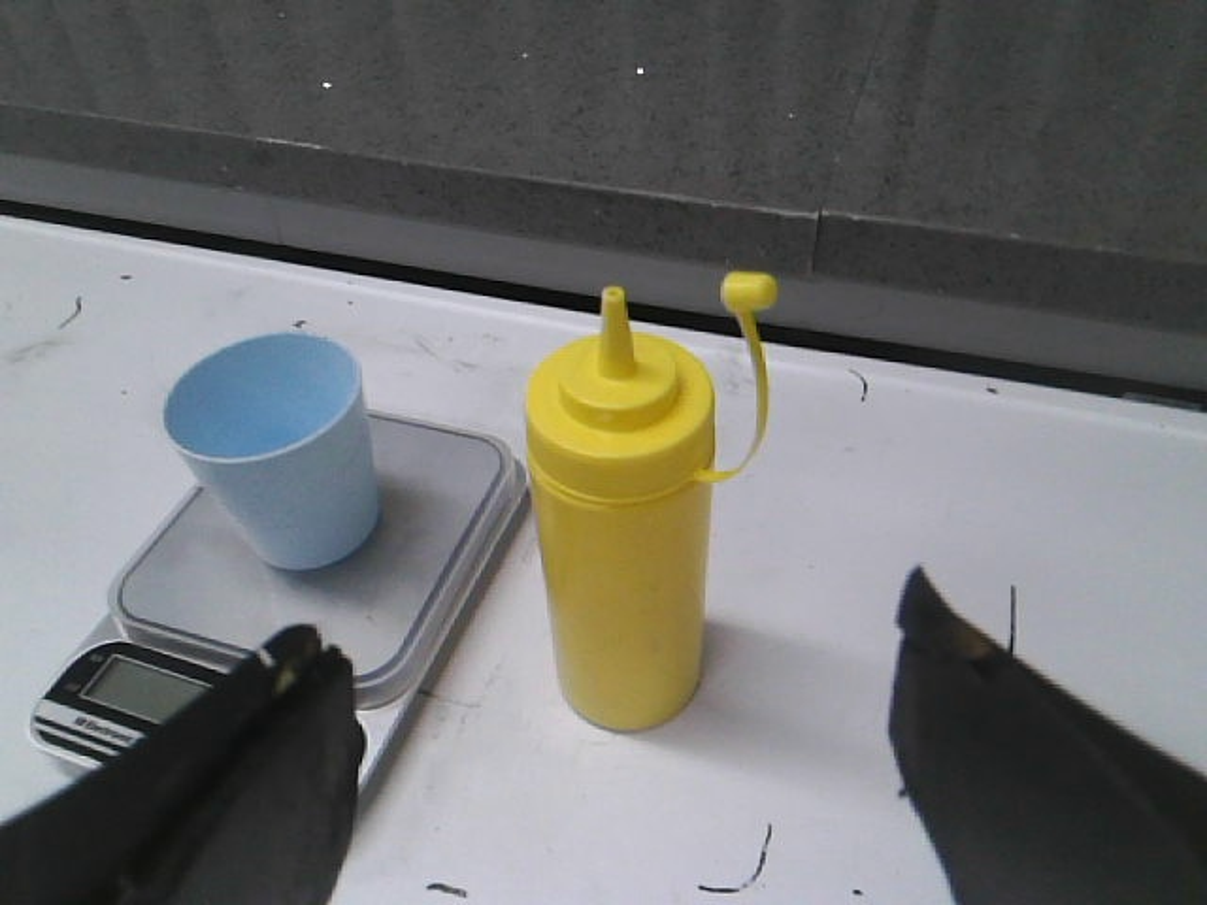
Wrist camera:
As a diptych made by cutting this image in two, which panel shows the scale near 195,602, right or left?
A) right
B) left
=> B
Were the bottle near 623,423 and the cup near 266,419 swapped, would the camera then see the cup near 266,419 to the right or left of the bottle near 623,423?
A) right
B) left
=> A
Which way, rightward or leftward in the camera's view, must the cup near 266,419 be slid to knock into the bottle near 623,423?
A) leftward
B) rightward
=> B
